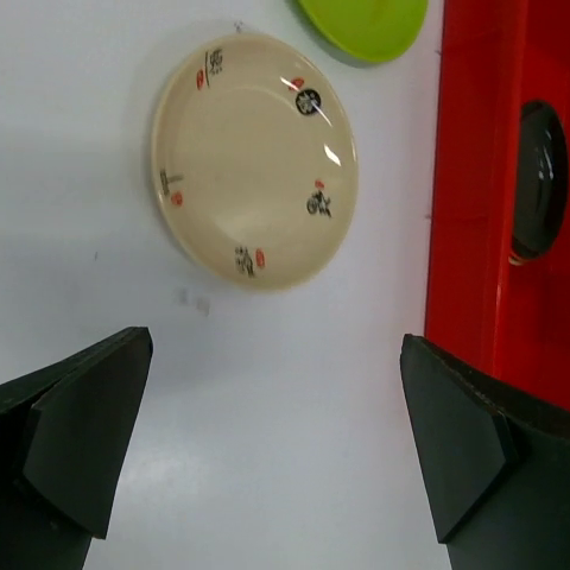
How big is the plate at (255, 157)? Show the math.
Real size ≈ 14.8 cm
Edges: (254, 35), (254, 287)
Apparent size = 287 - 35 = 252 px
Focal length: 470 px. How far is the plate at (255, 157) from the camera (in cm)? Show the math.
Distance = focal length * real size / apparent size = 470 * 14.8 / 252 = 27.6 cm
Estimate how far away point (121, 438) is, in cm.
12.8
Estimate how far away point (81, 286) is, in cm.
23.5
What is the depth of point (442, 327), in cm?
40.5
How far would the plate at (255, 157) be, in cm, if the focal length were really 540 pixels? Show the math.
Distance = focal length * real size / apparent size = 540 * 14.8 / 252 = 31.7 cm
